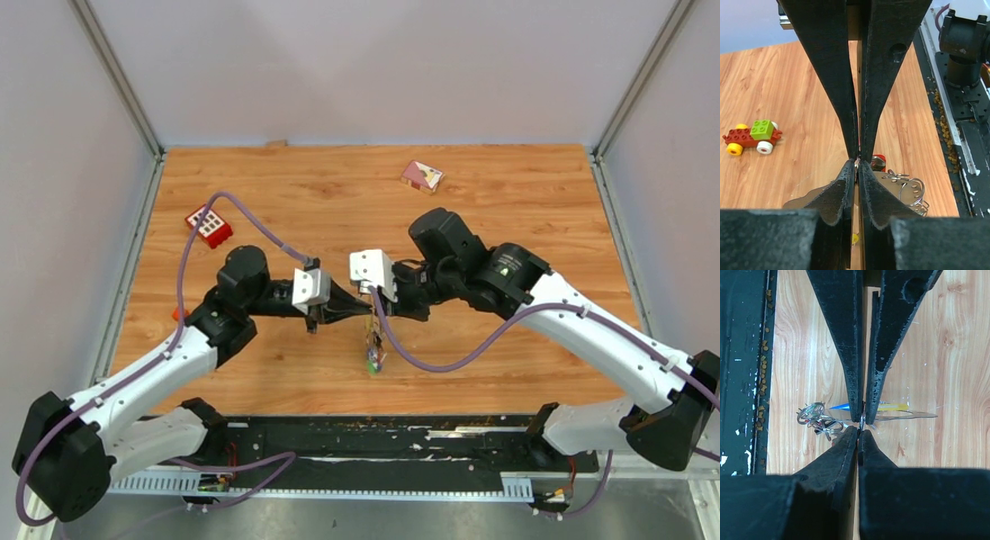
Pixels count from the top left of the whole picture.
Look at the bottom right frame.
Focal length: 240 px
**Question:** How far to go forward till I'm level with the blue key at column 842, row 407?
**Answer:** About 15.0 centimetres

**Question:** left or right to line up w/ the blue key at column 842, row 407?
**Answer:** Left

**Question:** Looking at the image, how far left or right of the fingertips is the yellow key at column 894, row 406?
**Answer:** Right: 4.7 centimetres

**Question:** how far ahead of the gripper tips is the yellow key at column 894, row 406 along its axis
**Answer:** About 16.0 centimetres

